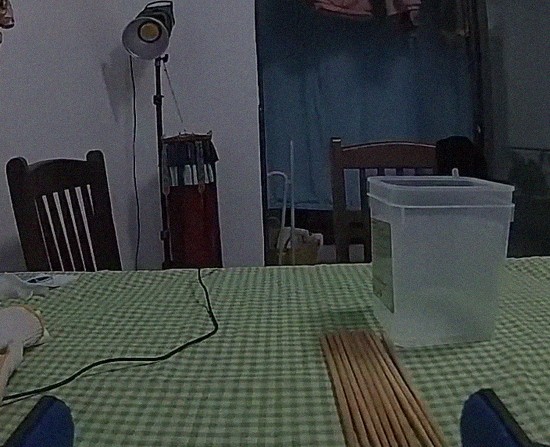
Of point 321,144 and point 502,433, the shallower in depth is point 502,433.
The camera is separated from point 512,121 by 7.3 feet.
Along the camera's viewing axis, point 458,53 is 10.4 feet out.
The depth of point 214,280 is 2.6 feet.
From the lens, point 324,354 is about 1.6 feet away.
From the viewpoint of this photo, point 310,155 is 11.2 feet away.
